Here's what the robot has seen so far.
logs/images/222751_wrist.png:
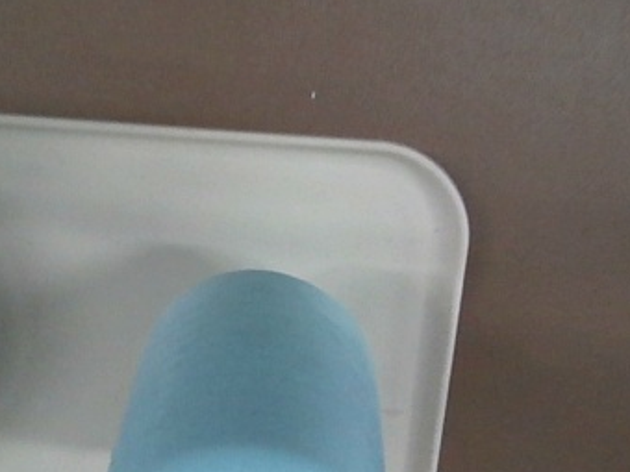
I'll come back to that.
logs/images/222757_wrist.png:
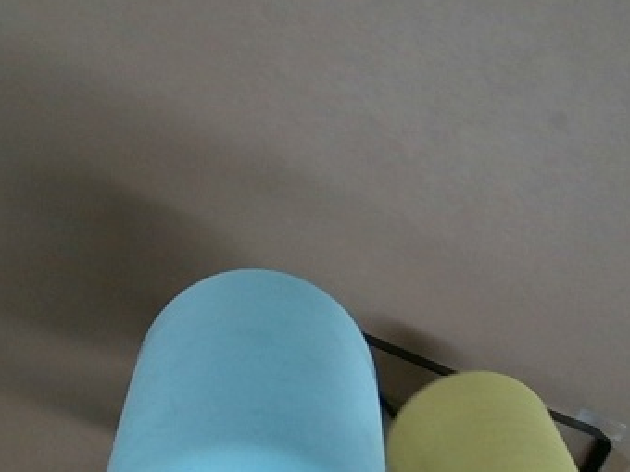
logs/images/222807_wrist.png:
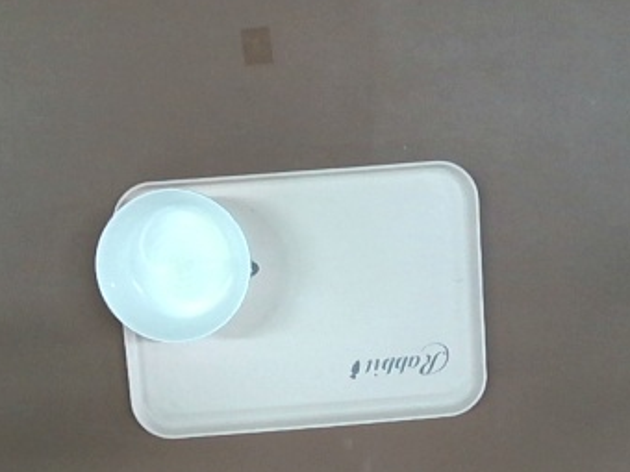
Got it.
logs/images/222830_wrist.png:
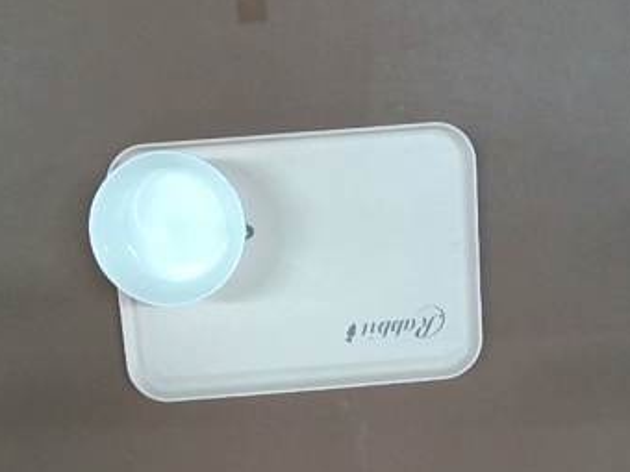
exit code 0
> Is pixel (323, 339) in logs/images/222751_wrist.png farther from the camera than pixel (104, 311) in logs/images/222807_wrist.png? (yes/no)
No.
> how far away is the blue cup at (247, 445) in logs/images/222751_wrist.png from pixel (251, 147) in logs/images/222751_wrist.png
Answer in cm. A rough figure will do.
Roughly 14 cm.
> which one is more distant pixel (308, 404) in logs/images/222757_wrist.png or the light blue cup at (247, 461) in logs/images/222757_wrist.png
Pixel (308, 404) in logs/images/222757_wrist.png.
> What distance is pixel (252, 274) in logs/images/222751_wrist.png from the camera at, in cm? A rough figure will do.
Roughly 20 cm.
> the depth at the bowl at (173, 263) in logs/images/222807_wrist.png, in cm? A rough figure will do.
Roughly 59 cm.
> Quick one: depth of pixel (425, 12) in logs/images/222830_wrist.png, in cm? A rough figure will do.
Roughly 59 cm.
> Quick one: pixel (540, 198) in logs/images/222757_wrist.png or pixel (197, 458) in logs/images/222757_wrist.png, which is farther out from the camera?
Pixel (540, 198) in logs/images/222757_wrist.png.
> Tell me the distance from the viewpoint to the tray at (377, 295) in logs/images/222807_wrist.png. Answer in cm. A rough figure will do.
Roughly 62 cm.
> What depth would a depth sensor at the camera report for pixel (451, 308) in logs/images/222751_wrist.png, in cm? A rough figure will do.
Roughly 26 cm.
